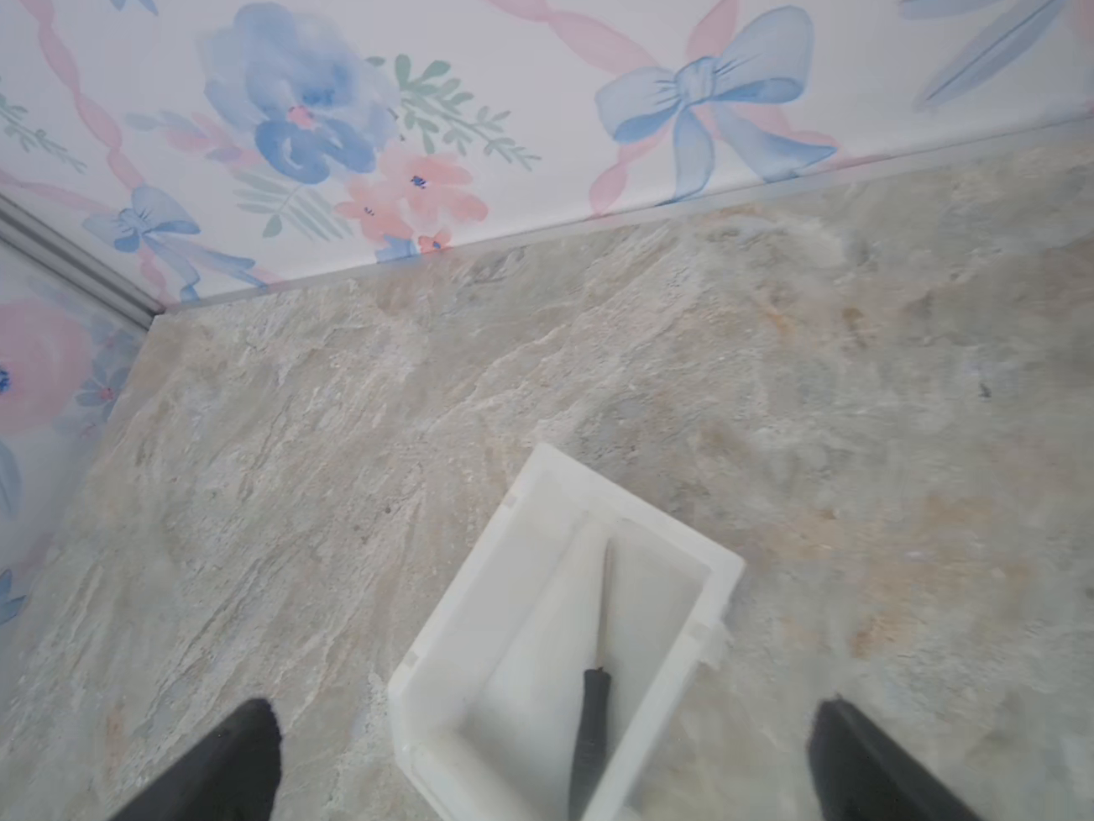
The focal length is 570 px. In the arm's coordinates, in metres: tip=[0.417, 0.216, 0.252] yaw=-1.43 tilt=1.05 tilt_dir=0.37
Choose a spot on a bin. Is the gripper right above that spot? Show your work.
Bin: pixel (471, 602)
Where the gripper would land: (739, 761)
Gap right in the image: about -0.121 m
Gap up in the image: about 0.066 m
Image right, in the arm's axes = (cos(yaw), sin(yaw)) = (cos(-1.43), sin(-1.43)) = (0.140, -0.990)
Image up, in the arm's axes = (-sin(yaw), cos(yaw)) = (0.990, 0.140)
Move = gap right * image right + gap up * image up = -0.121 * (0.140, -0.990) + 0.066 * (0.990, 0.140) = (0.048, 0.129) m
New position = tip + move = (0.417, 0.216) + (0.048, 0.129) = (0.465, 0.345) m
Distance to move = sqrt(0.048^2 + 0.129^2) = 0.138 m
Lined up (within 0.02 m)? 0.138 >= 0.02, so no
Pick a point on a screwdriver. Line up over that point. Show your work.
Screwdriver: pixel (588, 734)
Where the gripper would land: (739, 761)
Gap right in the image: about -0.076 m
Gap up in the image: about 0.012 m
Image right, in the arm's axes = (cos(yaw), sin(yaw)) = (cos(-1.43), sin(-1.43)) = (0.140, -0.990)
Image up, in the arm's axes = (-sin(yaw), cos(yaw)) = (0.990, 0.140)
Move = gap right * image right + gap up * image up = -0.076 * (0.140, -0.990) + 0.012 * (0.990, 0.140) = (0.001, 0.077) m
New position = tip + move = (0.417, 0.216) + (0.001, 0.077) = (0.418, 0.293) m
Distance to move = sqrt(0.001^2 + 0.077^2) = 0.077 m
Already lined up (within 0.02 m)? 0.077 >= 0.02, so no
